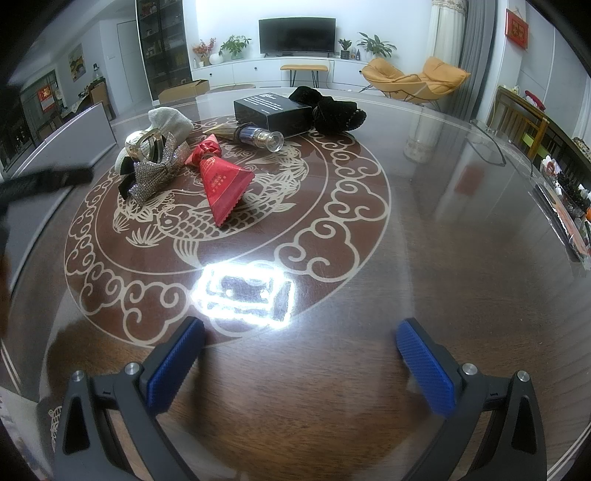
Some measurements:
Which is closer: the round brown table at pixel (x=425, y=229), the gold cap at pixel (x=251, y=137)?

Between the gold cap at pixel (x=251, y=137) and the round brown table at pixel (x=425, y=229), the nearer to the camera turns out to be the round brown table.

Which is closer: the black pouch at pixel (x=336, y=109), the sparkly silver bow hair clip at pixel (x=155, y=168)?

Between the sparkly silver bow hair clip at pixel (x=155, y=168) and the black pouch at pixel (x=336, y=109), the nearer to the camera turns out to be the sparkly silver bow hair clip.

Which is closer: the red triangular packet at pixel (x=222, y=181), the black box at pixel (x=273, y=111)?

Between the black box at pixel (x=273, y=111) and the red triangular packet at pixel (x=222, y=181), the nearer to the camera turns out to be the red triangular packet.

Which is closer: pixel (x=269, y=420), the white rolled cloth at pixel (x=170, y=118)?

Between the white rolled cloth at pixel (x=170, y=118) and pixel (x=269, y=420), the nearer to the camera turns out to be pixel (x=269, y=420).

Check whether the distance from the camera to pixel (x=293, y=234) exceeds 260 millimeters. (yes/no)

no

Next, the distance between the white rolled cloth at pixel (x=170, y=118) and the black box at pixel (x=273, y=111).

The black box at pixel (x=273, y=111) lies at a distance from the white rolled cloth at pixel (x=170, y=118) of about 12.5 centimeters.

